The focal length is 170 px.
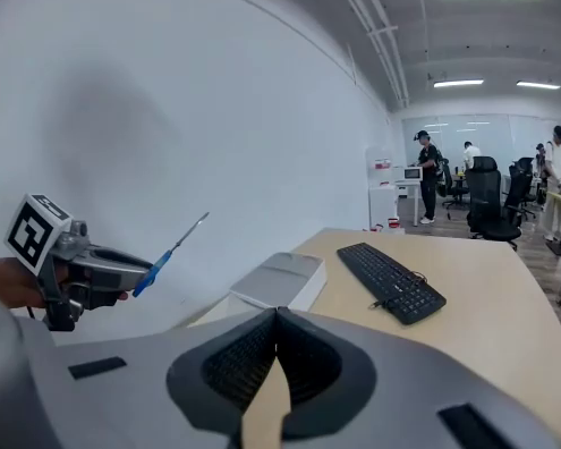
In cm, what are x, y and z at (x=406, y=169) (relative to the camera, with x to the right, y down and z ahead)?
(211.8, -92.7, 244.1)

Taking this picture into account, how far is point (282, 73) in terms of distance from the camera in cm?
72.0

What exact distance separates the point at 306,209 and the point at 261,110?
530mm

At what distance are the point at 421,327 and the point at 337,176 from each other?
3.514 feet

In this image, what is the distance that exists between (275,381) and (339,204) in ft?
3.795

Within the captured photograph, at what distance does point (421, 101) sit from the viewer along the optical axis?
303.6 cm

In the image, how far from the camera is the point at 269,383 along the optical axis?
257 mm

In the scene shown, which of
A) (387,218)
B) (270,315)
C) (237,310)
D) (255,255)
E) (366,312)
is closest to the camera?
(270,315)

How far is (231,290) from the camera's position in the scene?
0.443 m

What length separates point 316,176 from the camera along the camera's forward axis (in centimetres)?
97.8

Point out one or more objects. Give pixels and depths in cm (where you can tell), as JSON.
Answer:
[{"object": "box", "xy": [277, 277], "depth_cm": 48.0}, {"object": "scissors", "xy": [171, 248]}]

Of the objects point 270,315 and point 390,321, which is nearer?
point 270,315

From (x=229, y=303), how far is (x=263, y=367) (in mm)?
401

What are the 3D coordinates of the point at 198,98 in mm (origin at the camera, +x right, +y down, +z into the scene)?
(-262, -407, 447)

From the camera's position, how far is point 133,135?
330mm

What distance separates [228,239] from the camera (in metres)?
0.571

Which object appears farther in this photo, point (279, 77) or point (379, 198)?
point (379, 198)

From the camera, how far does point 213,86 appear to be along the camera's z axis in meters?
0.476
